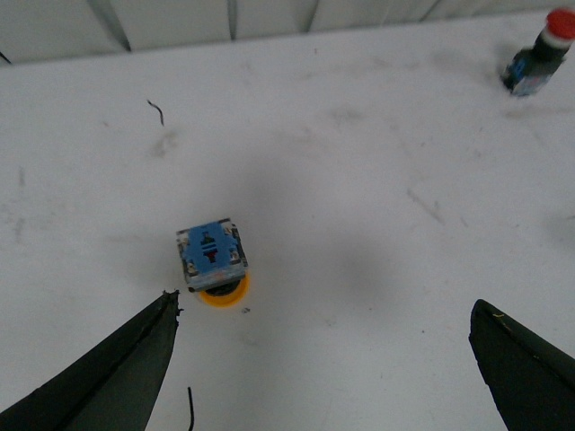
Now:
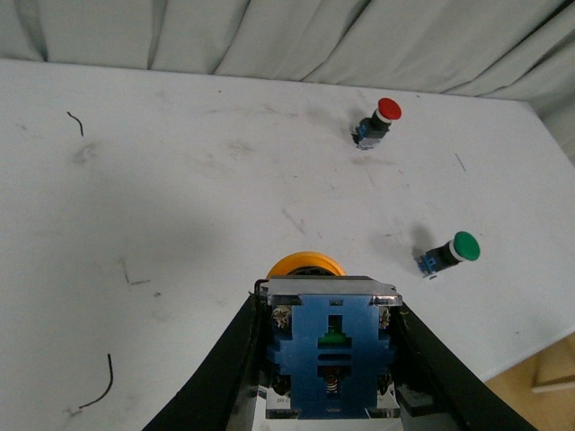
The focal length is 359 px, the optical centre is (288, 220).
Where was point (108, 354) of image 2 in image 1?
[188, 387]
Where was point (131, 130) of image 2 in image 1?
[214, 112]
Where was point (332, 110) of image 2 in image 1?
[469, 51]
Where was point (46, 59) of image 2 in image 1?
[129, 49]
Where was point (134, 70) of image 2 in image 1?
[216, 43]
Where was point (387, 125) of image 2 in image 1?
[562, 52]
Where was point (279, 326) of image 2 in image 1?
moved
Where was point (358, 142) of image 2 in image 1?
[512, 87]
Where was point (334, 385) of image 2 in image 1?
moved
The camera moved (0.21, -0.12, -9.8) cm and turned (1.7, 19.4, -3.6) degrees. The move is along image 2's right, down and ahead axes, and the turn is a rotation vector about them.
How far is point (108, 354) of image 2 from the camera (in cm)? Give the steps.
Match in image 1: (188, 387)
Lens distortion: small
With the camera's turn undone = (188, 387) rotated by (-1.7, -19.4, 3.6) degrees = (20, 420)
Disparity in x = 20 - 108 = -88 px
Pixels from centre = 20 - 288 = -268 px
Depth = (focal length * move right - pixels from centre * move ahead) / disparity = (359 * 0.21 - (-268) * (-9.8)) / (-88) = (75.39 - 2626.4) / (-88) = -2551.01 / (-88) = 29.0 cm
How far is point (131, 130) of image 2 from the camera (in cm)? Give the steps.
Match in image 1: (214, 112)
Lens distortion: small
With the camera's turn undone = (214, 112) rotated by (-1.7, -19.4, 3.6) degrees = (82, 100)
Disparity in x = 82 - 131 = -49 px
Pixels from centre = 82 - 288 = -206 px
Depth = (focal length * move right - pixels from centre * move ahead) / disparity = (359 * 0.21 - (-206) * (-9.8)) / (-49) = (75.39 - 2018.8) / (-49) = -1943.41 / (-49) = 39.7 cm
